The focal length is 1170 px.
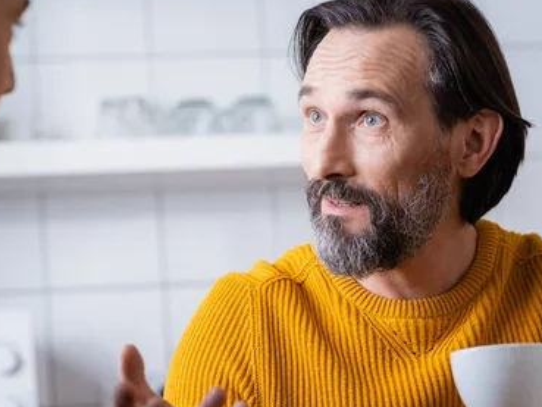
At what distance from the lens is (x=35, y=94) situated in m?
2.70

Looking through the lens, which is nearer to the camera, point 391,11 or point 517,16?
point 391,11

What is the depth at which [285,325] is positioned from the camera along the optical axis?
4.78 feet

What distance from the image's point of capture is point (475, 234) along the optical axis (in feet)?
5.31

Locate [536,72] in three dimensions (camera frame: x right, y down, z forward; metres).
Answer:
(0.64, -0.32, 2.86)

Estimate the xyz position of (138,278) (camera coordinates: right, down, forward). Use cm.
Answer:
(-30, 17, 266)

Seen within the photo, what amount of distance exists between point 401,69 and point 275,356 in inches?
16.3

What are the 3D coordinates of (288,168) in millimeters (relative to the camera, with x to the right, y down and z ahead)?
(38, -77, 2552)

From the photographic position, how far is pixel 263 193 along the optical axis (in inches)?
108

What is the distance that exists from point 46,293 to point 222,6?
787mm

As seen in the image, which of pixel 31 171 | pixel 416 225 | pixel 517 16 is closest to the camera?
pixel 416 225

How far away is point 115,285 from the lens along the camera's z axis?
105 inches

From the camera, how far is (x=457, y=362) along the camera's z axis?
1.05 m

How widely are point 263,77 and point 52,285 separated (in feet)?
2.27

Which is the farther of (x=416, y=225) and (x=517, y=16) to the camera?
(x=517, y=16)

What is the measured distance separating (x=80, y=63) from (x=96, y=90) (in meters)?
0.07

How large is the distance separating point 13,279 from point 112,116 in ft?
1.42

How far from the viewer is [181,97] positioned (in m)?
2.73

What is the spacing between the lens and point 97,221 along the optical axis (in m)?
2.68

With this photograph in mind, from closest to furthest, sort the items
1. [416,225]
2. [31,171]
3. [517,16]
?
[416,225], [31,171], [517,16]

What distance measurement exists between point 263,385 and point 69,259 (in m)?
1.32

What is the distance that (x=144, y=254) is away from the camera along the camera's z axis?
8.77ft

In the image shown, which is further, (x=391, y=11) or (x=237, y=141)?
(x=237, y=141)
